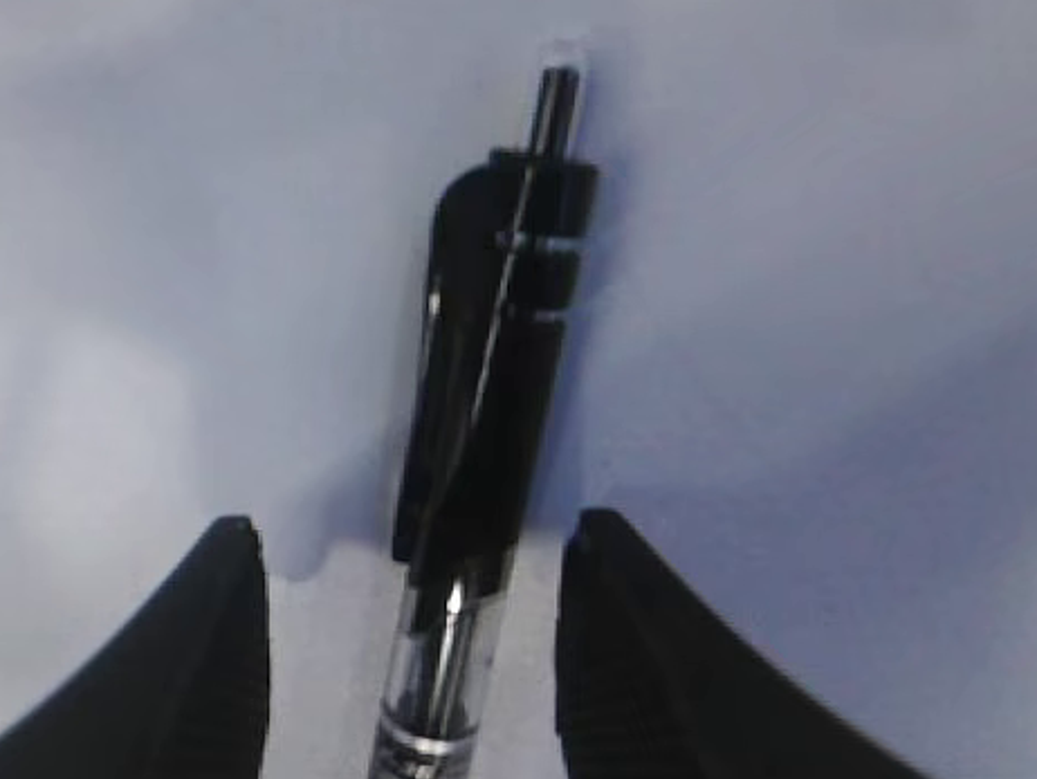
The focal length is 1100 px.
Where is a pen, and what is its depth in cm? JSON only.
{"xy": [476, 492], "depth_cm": 11.9}
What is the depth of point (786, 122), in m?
0.116
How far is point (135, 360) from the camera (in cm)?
13.2
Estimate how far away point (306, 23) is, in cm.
12.0
